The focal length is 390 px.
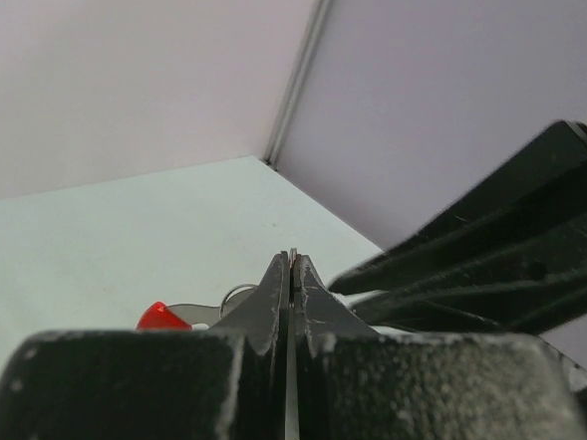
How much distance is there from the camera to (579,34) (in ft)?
2.00

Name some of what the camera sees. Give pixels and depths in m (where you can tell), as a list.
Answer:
- red-headed key [161,318]
- corner post [298,76]: 0.928 m

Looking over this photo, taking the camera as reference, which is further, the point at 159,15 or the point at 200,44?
the point at 200,44

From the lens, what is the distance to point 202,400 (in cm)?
3.1

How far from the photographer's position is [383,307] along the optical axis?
0.17 m

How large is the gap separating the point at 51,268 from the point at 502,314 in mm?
543

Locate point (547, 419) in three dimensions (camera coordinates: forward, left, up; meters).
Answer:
(0.030, -0.020, -0.016)

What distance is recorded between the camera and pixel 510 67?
67.5 centimetres

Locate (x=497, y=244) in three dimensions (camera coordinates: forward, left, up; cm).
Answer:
(17.1, -9.1, -1.1)

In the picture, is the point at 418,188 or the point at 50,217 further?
the point at 418,188

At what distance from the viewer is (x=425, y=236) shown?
17.4cm

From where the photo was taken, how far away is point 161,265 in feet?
1.93

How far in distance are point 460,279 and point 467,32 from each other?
0.70 metres

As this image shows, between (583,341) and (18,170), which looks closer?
(18,170)

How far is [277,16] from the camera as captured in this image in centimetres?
78.2

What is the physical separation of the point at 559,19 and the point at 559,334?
0.57 meters

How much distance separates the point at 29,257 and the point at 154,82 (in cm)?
33.9

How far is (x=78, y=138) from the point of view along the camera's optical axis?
2.019ft
